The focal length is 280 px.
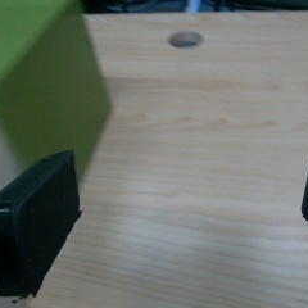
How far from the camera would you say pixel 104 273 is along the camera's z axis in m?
0.206

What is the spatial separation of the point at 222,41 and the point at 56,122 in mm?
280

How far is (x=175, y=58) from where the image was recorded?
374 millimetres

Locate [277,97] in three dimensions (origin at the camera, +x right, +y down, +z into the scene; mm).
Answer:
(137, -62, 303)

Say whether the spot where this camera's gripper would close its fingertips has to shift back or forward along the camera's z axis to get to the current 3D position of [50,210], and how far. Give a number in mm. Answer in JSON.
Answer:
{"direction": "back", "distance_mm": 39}

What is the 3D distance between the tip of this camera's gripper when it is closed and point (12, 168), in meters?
0.115

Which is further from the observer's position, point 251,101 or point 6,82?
point 251,101

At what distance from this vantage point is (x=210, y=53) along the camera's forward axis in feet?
1.224

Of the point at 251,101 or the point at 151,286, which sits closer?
the point at 151,286

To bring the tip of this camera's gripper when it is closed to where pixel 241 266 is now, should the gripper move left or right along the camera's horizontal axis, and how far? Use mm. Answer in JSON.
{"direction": "right", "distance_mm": 51}

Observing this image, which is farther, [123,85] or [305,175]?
[123,85]

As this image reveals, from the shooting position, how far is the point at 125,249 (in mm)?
216

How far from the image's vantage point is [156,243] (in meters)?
0.216

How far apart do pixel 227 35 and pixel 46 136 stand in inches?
12.24

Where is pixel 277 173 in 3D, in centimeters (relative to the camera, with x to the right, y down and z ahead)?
(10.9, 1.8, 24.2)

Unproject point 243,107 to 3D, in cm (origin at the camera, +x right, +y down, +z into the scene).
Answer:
(9.7, -5.1, 30.0)

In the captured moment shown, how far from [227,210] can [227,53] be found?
0.233 m

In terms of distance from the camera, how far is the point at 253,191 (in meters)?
0.234

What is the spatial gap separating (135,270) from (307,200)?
0.151 meters

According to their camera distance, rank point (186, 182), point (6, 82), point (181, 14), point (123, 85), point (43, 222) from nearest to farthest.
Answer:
1. point (43, 222)
2. point (6, 82)
3. point (186, 182)
4. point (123, 85)
5. point (181, 14)

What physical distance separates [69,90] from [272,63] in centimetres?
25.2

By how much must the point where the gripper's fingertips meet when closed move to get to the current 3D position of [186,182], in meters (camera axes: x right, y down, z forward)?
(0.017, 0.019, 0.136)

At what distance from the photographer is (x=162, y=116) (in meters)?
0.306

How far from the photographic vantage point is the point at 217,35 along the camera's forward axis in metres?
0.400

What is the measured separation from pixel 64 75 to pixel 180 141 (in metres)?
0.124

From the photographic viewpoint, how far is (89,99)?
261 mm

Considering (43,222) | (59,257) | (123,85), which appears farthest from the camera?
(123,85)
